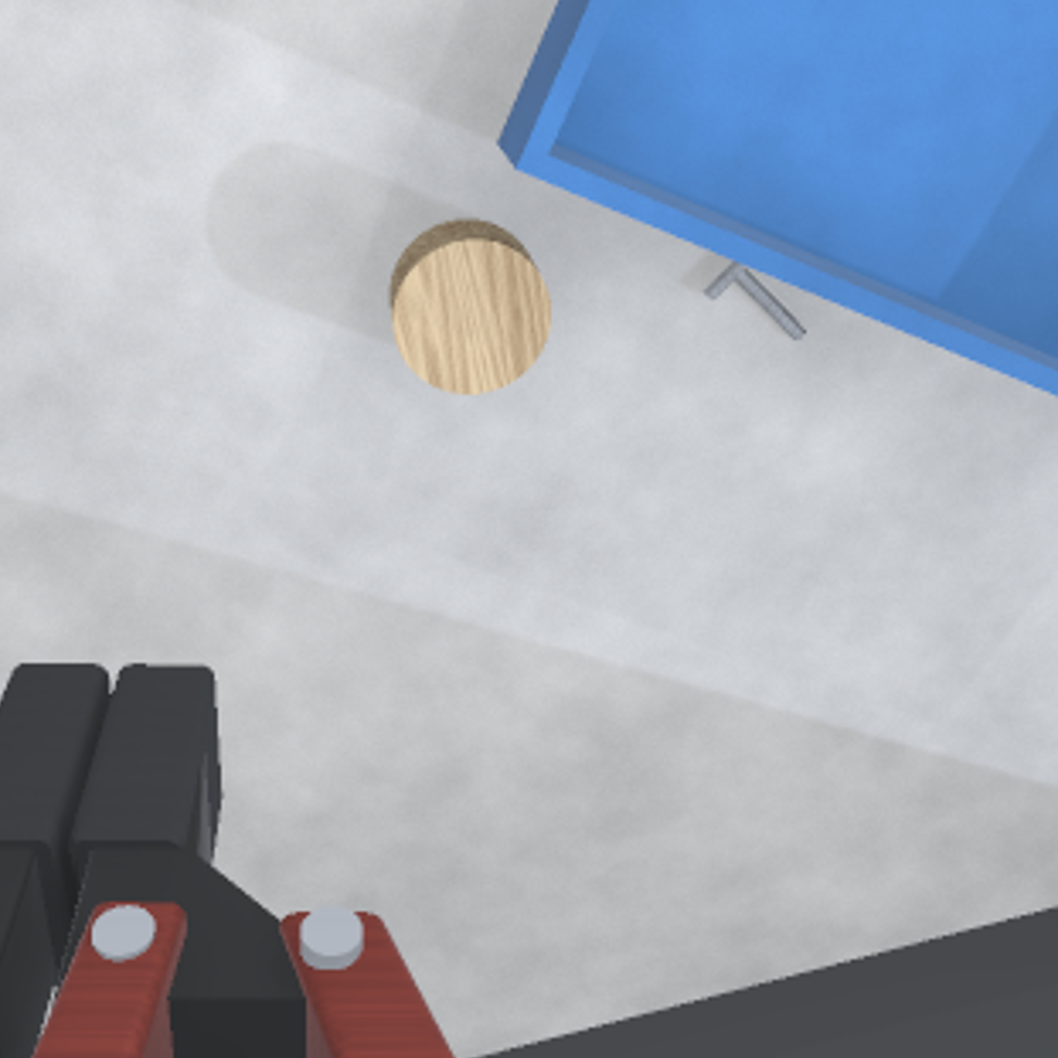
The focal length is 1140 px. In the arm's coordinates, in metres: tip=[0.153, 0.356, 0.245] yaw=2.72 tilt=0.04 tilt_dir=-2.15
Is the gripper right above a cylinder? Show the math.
Cylinder: at (467, 307)
Where the gripper would land: (269, 206)
Gap right in the picture ~ 0.059 m
Gap up in the picture ~ -0.023 m
Picture right, in the arm's axes = (cos(yaw), sin(yaw)) = (cos(2.72), sin(2.72)) = (-0.912, 0.409)
Picture up, in the arm's axes = (-sin(yaw), cos(yaw)) = (-0.409, -0.912)
Move = gap right * picture right + gap up * picture up = 0.059 * (-0.912, 0.409) + (-0.023) * (-0.409, -0.912) = (-0.044, 0.045) m
Goal = tip + move = (0.153, 0.356) + (-0.044, 0.045) = (0.109, 0.401) m
Length of the move = sqrt((-0.044)**2 + 0.045**2) = 0.063 m
Lined up (within 0.02 m)? 0.063 >= 0.02, so no
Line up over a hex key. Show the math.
Hex key: at (756, 294)
Where the gripper would land: (269, 206)
Gap right in the picture ~ 0.152 m
Gap up in the picture ~ -0.024 m
Picture right, in the arm's axes = (cos(yaw), sin(yaw)) = (cos(2.72), sin(2.72)) = (-0.912, 0.409)
Picture up, in the arm's axes = (-sin(yaw), cos(yaw)) = (-0.409, -0.912)
Move = gap right * picture right + gap up * picture up = 0.152 * (-0.912, 0.409) + (-0.024) * (-0.409, -0.912) = (-0.129, 0.084) m
Goal = tip + move = (0.153, 0.356) + (-0.129, 0.084) = (0.024, 0.440) m
Length of the move = sqrt((-0.129)**2 + 0.084**2) = 0.154 m
Lined up already (within 0.02 m)? 0.154 >= 0.02, so no
